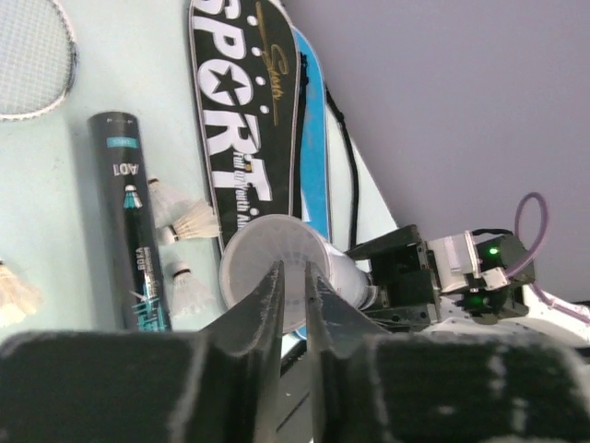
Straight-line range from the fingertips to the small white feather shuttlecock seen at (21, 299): forty-two centimetres.
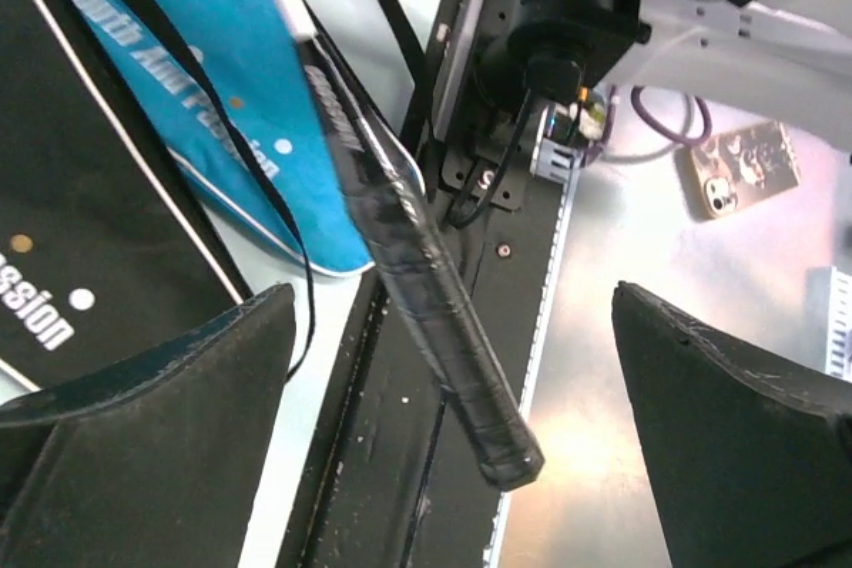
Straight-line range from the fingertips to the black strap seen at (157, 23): twenty-nine centimetres.
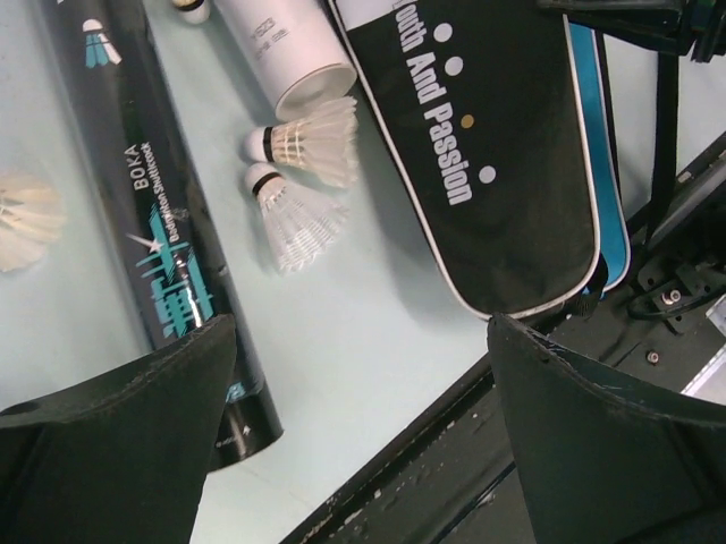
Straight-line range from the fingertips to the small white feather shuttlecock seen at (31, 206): thirty centimetres.
